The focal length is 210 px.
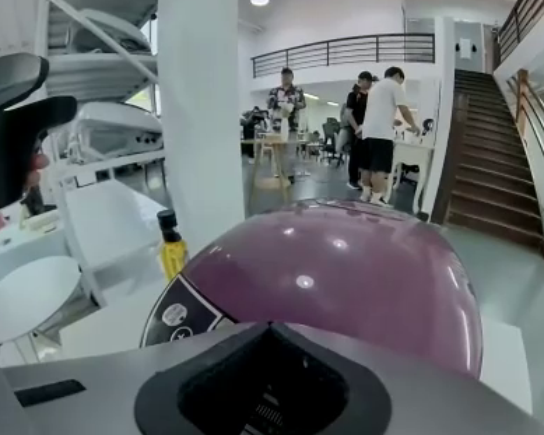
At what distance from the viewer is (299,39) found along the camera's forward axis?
5.54 meters

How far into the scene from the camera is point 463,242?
1.53 metres

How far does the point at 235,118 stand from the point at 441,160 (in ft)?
6.45

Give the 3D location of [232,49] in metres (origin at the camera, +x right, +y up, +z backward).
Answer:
(-0.151, 0.653, -0.690)

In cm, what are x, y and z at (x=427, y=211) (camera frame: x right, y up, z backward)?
(160.3, 6.2, -190.4)

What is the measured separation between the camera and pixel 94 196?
1.67 metres

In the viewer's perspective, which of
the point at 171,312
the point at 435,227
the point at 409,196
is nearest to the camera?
the point at 171,312

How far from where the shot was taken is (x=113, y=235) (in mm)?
997

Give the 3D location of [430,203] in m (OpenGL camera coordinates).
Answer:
(1.606, 0.146, -1.861)

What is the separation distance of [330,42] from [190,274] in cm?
741.1

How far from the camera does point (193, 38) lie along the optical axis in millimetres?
585

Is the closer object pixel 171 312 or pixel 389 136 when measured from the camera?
pixel 171 312

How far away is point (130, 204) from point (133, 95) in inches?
31.62

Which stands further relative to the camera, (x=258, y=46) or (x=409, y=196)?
(x=258, y=46)

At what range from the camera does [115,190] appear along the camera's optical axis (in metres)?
1.79

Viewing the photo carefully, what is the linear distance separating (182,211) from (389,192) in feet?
7.49

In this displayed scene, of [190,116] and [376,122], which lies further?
[376,122]

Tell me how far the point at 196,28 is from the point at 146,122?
44.6 centimetres

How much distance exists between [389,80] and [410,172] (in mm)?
1838

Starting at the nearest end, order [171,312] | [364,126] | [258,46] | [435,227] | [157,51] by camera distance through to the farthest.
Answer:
[171,312]
[157,51]
[435,227]
[364,126]
[258,46]

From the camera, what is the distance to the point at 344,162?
5.03 m

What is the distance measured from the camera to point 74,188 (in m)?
2.04

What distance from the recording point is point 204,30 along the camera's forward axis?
594 millimetres
